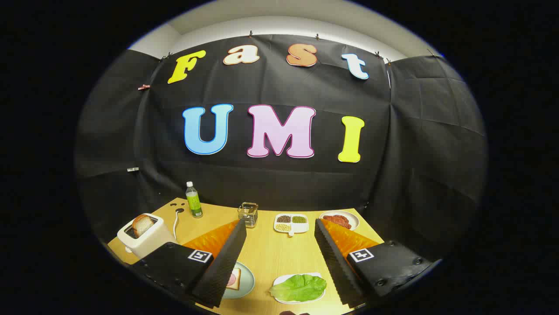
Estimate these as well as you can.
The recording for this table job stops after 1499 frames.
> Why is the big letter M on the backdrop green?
The big letter M is not green; it is pink or light purple.
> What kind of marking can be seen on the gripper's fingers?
Each finger has a square black-and-white marker on it.
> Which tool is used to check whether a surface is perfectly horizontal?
A spirit level
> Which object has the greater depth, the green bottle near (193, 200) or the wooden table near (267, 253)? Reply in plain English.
I think the green bottle.
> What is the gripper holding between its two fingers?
The gripper does not appear to be holding anything; its fingers are open.
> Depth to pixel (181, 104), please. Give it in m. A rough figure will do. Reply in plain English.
Around 0.67 m.
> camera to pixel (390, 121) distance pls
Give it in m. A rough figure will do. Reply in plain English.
The camera is 0.76 m from pixel (390, 121).
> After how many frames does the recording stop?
1499 frames
